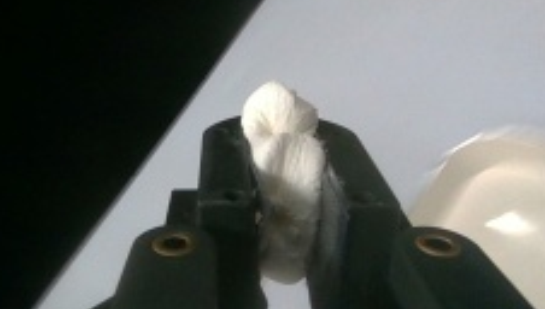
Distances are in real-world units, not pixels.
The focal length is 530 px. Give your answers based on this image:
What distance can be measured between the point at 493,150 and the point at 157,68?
2.366 ft

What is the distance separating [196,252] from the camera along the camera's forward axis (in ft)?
0.232

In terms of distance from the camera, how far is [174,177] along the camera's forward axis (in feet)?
1.557

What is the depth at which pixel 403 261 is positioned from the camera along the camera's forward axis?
0.234 feet

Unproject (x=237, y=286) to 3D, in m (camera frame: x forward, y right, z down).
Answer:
(0.084, -0.006, 0.021)

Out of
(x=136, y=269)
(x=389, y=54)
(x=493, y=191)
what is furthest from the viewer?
(x=389, y=54)

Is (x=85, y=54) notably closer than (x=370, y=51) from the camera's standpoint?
No

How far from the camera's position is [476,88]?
312 millimetres

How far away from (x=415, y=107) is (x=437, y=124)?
0.075 ft

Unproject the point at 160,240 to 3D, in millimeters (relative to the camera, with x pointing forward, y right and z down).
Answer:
(72, -16, 12)

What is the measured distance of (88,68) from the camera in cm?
86.8

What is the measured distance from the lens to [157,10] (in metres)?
0.887

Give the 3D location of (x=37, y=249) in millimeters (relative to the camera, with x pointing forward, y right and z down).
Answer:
(899, -418, 170)

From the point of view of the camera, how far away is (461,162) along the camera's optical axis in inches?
10.74

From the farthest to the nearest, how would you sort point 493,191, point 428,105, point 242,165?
point 428,105 > point 493,191 > point 242,165

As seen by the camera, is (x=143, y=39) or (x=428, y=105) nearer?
(x=428, y=105)

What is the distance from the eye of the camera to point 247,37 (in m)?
0.536

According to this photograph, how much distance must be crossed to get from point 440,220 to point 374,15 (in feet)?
0.653

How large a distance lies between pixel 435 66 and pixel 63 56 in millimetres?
694

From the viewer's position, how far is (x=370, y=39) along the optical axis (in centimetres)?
40.1

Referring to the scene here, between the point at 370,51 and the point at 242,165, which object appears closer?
the point at 242,165

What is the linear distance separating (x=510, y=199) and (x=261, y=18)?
0.347m

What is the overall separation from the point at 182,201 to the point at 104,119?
848 mm
